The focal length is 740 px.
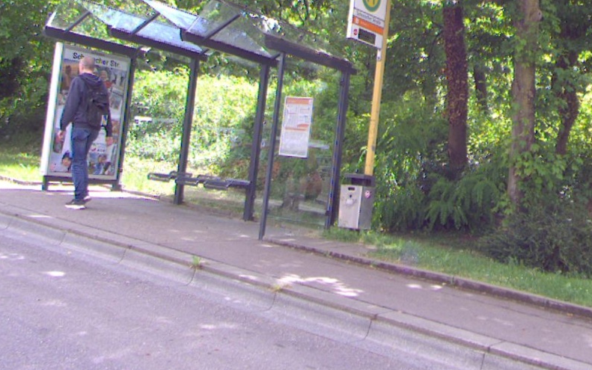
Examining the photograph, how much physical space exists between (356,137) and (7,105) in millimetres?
14555

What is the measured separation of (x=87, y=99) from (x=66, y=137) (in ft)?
1.76

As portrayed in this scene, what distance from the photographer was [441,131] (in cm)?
1718

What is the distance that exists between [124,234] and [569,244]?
5347 millimetres

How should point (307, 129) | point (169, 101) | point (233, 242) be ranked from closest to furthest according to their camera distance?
point (233, 242), point (307, 129), point (169, 101)

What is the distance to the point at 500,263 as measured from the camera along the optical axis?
364 inches

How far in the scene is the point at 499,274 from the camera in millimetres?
8053

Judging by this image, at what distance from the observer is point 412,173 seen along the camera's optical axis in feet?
43.5

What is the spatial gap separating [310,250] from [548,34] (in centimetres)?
421

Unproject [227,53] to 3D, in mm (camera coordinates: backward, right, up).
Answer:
(-10550, -914, 1776)

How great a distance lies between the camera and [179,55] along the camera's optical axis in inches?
468

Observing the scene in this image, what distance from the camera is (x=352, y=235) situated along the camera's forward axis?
31.7 ft

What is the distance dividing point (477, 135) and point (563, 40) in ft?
18.8

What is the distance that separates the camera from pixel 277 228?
35.8ft

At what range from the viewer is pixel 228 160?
57.0ft

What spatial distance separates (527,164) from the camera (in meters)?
9.33

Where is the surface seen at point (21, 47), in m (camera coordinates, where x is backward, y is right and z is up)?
(-17.38, -5.91, 2.96)

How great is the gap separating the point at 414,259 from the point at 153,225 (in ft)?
10.8

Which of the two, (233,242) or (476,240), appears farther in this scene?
(476,240)

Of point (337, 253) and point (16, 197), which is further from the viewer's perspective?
point (16, 197)

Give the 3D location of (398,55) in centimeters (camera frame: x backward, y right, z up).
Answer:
(-1481, 210, 254)

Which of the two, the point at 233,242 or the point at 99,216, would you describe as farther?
the point at 99,216

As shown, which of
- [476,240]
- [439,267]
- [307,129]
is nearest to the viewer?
[439,267]
